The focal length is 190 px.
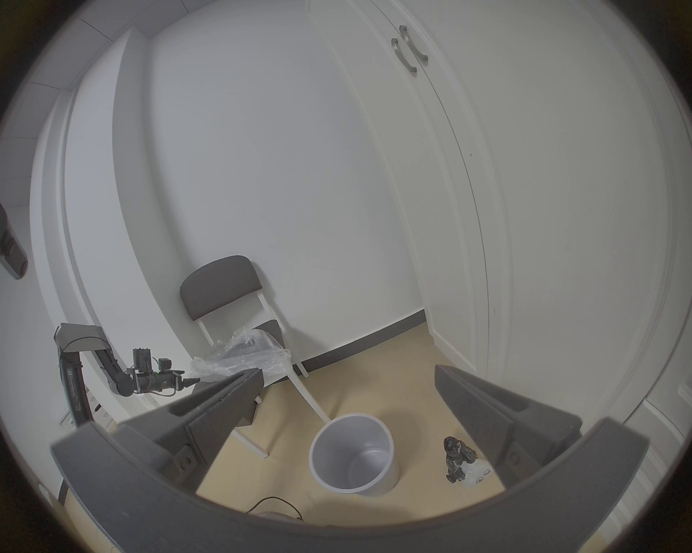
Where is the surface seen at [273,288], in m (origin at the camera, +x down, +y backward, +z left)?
(0.053, -0.898, 0.362)

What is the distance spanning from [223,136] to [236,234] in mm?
503

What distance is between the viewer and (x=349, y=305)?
985 mm

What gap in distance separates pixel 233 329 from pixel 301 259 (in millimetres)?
548

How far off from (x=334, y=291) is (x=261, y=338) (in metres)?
0.453

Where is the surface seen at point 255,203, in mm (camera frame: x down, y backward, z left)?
(-346, -781, 422)

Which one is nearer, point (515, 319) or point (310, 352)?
point (515, 319)

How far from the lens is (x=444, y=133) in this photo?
295 millimetres

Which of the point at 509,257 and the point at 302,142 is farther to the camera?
the point at 302,142

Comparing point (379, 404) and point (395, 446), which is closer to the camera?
point (395, 446)

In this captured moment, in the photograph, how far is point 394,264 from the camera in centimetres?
96.8

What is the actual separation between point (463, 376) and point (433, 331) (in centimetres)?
84.2

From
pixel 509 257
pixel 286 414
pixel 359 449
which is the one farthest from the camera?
pixel 286 414

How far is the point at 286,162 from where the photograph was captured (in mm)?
756

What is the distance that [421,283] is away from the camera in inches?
29.38

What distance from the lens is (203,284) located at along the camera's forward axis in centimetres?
72.4

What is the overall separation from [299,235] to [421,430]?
0.952 metres

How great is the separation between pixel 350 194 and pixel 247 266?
1.942ft

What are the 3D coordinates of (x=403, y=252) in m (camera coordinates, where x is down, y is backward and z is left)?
(-0.132, -0.958, -0.303)

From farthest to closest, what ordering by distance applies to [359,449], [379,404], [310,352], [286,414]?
[310,352], [286,414], [379,404], [359,449]

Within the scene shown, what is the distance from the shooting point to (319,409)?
0.655 metres

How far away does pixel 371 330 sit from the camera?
1049 mm

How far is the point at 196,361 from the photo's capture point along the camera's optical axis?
48.8 cm
